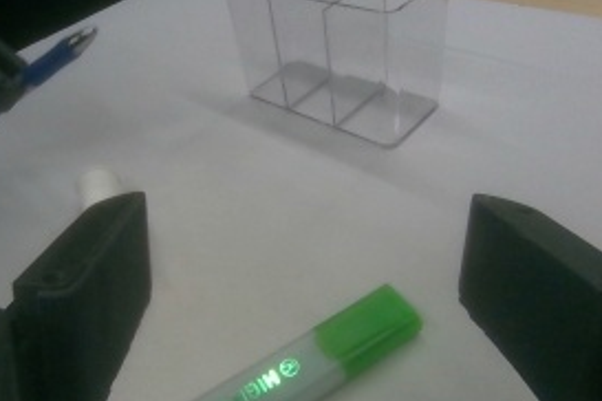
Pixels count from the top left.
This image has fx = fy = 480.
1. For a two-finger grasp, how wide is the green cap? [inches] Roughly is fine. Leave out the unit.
1
